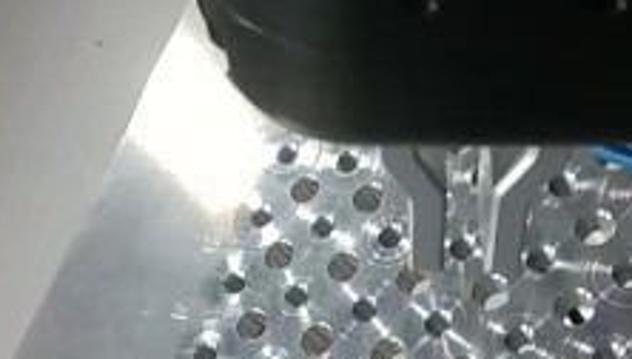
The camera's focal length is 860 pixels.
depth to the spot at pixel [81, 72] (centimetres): 144.3
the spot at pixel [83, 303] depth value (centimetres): 25.3
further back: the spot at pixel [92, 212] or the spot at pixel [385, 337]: spot at pixel [92, 212]
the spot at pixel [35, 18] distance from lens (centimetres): 156.7
